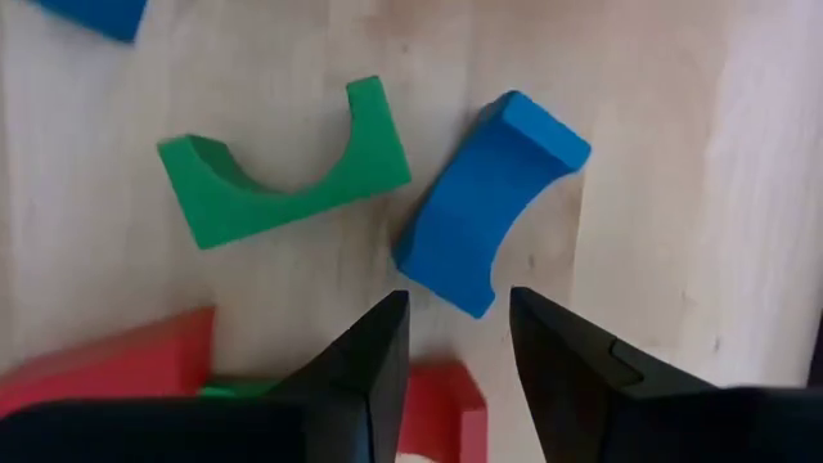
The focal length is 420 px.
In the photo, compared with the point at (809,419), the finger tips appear higher.
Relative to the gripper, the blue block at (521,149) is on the right.
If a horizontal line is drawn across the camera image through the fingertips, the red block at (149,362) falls below it.
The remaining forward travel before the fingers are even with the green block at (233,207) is 1 cm.
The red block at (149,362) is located 8 cm from the end effector's fingertips.
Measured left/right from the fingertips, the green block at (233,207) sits 6 cm to the left.
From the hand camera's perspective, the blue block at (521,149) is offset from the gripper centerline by 4 cm up.
